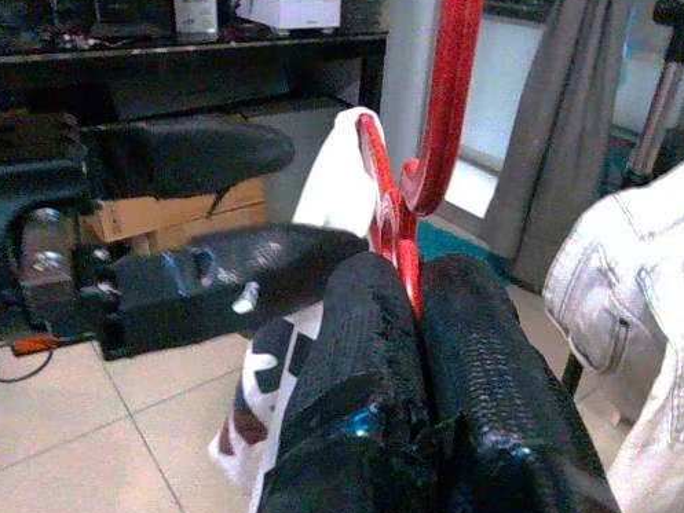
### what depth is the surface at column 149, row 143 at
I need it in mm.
171mm

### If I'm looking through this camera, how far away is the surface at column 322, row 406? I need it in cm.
6.2cm

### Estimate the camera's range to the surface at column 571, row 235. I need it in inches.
19.7in

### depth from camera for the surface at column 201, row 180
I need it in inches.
7.4in

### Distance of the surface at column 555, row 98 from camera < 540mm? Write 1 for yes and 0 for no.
0

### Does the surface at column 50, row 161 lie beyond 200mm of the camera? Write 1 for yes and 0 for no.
0

